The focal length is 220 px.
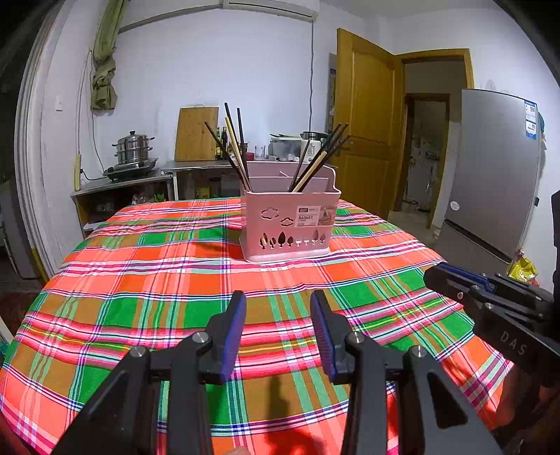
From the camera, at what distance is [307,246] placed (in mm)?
345

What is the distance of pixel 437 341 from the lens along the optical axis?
180 millimetres

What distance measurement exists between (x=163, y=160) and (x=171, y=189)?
1.655 feet

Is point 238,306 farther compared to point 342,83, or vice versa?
point 342,83

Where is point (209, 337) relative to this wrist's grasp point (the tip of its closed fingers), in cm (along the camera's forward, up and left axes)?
(-5.4, -0.4, 2.7)

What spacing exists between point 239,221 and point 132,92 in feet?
5.47

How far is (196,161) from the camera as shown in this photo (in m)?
1.42

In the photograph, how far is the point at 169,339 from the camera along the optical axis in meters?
0.18

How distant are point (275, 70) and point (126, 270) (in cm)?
187.3

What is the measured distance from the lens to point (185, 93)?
1276mm

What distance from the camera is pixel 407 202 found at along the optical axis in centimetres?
322.4

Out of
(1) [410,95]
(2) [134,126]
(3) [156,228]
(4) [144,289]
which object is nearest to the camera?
(4) [144,289]

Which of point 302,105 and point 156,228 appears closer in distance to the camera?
point 156,228

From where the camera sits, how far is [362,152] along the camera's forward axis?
160.0cm

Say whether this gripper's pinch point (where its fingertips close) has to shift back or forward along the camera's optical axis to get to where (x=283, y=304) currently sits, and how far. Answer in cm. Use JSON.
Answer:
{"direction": "forward", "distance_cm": 11.8}

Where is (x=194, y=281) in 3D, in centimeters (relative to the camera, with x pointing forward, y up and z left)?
(27.1, -5.5, 11.0)

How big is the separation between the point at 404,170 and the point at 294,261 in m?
3.49

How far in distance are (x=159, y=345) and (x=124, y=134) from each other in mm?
1782

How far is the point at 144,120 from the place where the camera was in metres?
1.25

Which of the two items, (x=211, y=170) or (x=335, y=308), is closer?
(x=335, y=308)

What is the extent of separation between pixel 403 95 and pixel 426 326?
2.25 meters

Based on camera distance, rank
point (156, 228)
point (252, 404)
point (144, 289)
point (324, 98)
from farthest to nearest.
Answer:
point (324, 98) > point (156, 228) > point (144, 289) > point (252, 404)

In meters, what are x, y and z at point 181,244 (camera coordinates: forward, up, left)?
(0.346, -0.008, 0.163)

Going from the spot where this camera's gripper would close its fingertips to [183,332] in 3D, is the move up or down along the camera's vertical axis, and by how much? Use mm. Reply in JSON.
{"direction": "down", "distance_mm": 62}

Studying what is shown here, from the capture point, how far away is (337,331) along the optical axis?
0.08 metres

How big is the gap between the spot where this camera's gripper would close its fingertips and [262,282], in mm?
155

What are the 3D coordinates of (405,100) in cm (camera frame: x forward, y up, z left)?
(237.2, 218.3, -200.4)
